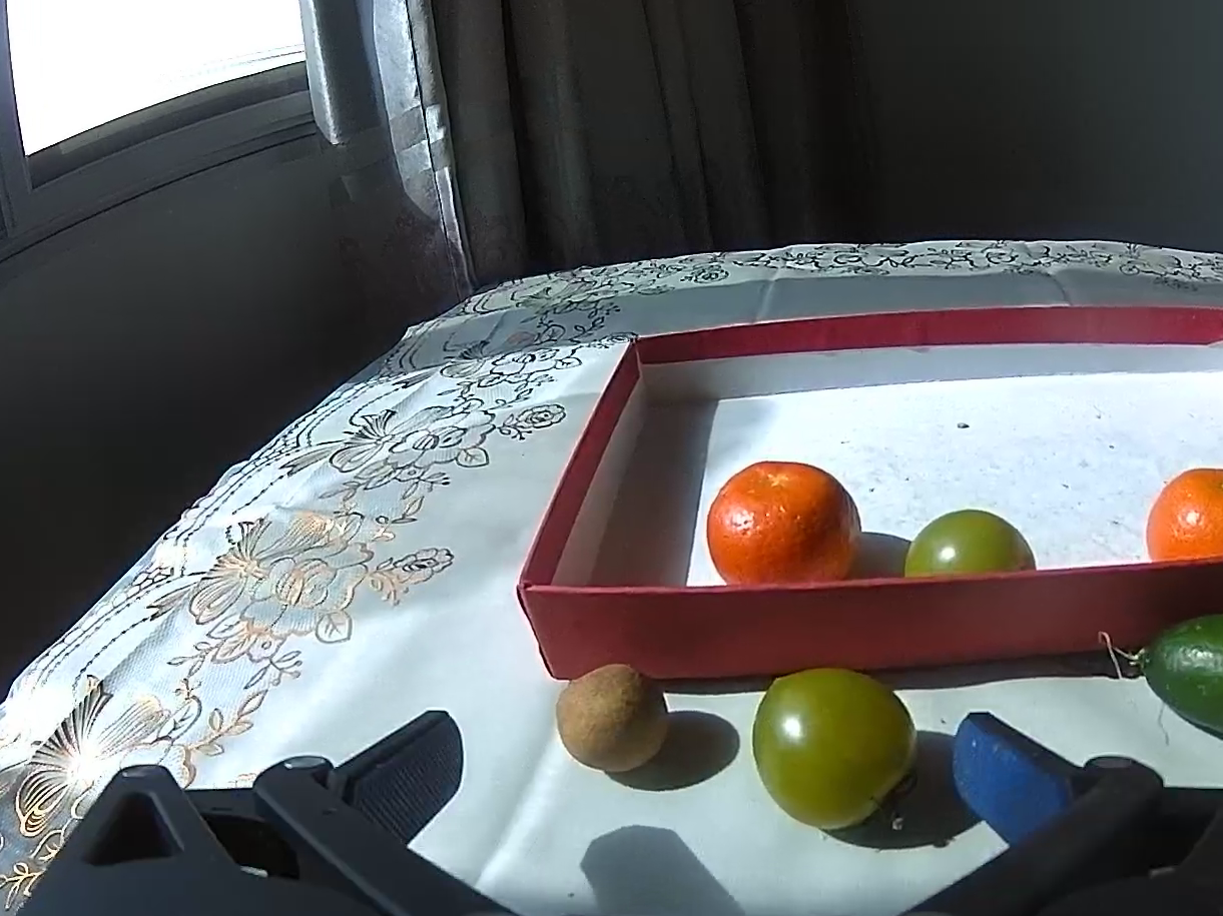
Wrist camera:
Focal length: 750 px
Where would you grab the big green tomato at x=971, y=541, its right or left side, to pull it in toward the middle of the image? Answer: left
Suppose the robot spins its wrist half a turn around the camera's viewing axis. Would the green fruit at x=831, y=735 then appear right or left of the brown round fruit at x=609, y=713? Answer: left
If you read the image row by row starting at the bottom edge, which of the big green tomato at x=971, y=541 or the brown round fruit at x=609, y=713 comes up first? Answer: the brown round fruit
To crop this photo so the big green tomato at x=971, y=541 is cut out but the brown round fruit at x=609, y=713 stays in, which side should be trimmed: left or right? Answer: right
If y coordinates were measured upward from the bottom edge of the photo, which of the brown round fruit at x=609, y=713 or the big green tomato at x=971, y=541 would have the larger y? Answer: the big green tomato
